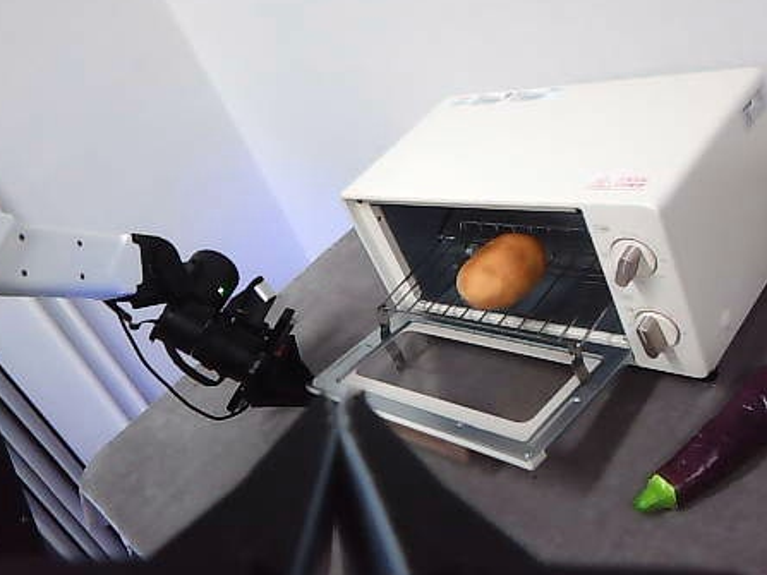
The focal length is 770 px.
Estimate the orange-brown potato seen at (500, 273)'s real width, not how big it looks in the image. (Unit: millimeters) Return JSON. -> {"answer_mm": 61}
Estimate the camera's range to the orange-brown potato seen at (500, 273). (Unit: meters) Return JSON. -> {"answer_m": 0.707}
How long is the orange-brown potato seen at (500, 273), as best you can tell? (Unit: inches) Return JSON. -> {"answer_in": 3.4}
